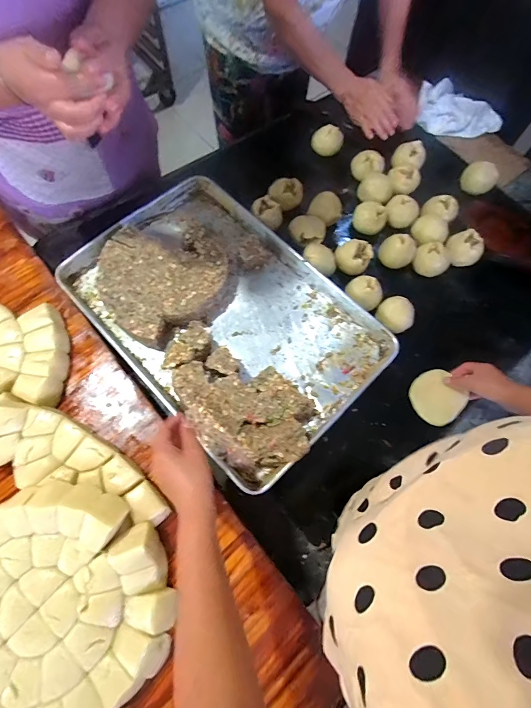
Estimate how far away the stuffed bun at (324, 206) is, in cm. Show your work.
Opposite edges: (312, 199), (341, 216)
True size ≈ 7.8 cm
Size in the image = √((341 − 312)² + (216 − 199)²) = 34 px
Focal length ≈ 350 px
Distance = focal length × true size ÷ size in the image = 350 × 7.8 ÷ 34 = 80.3 cm
